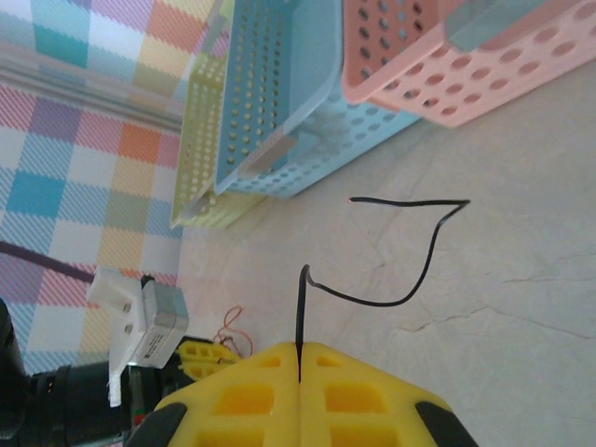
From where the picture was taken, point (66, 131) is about 804 millimetres away.
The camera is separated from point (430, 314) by 223 millimetres.
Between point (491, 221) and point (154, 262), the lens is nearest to point (491, 221).
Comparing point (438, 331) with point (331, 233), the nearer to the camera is point (438, 331).
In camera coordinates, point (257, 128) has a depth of 410 millimetres.
